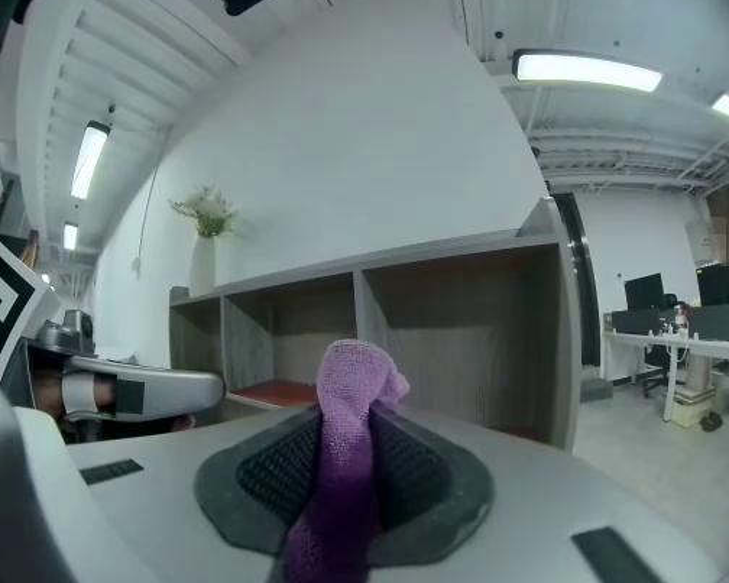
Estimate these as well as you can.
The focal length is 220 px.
So which is further, the surface at (385, 346) or the purple cloth seen at (343, 466)? the surface at (385, 346)
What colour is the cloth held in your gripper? Purple
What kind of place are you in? You are in an indoor office-like space with white walls, desks and ceiling lights.
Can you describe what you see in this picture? Your gripper is holding a soft cloth in front of a grey wooden shelving unit with a vase of flowers on top, with desks and monitors off to the right.
Could you work out the distance between the surface at (402, 369) and the purple cloth seen at (343, 466)? 31.1 cm
